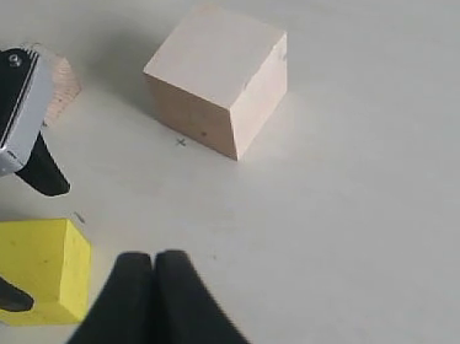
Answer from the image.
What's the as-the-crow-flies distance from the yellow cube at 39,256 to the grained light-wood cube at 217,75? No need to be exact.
18 cm
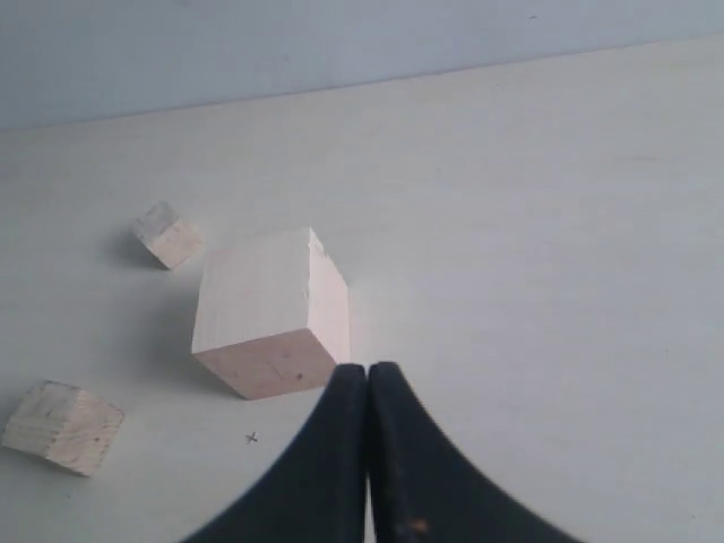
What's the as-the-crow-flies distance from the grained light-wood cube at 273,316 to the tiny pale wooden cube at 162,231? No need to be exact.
20 cm
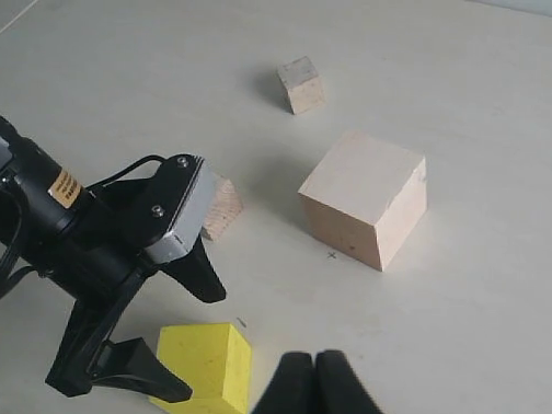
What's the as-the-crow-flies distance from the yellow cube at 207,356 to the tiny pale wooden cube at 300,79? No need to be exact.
33 cm
